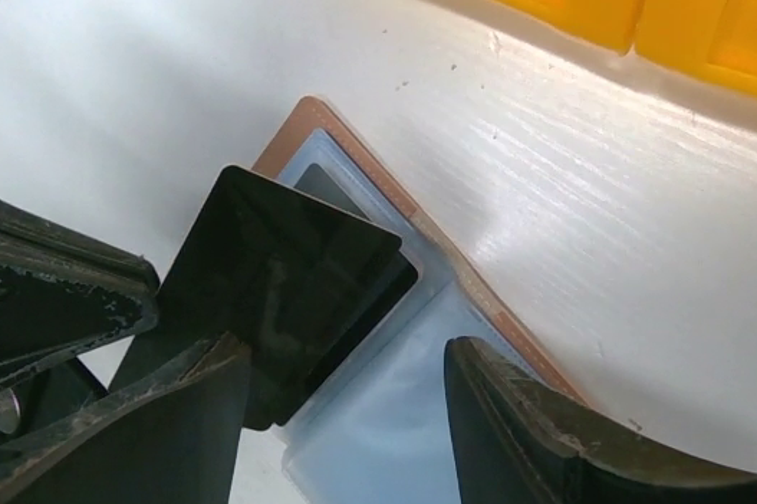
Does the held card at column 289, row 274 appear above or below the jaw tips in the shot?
Above
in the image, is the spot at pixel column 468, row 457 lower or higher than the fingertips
Lower
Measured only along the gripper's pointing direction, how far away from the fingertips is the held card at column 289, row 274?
Approx. 2.4 centimetres
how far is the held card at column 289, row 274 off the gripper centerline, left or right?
1.5 centimetres left
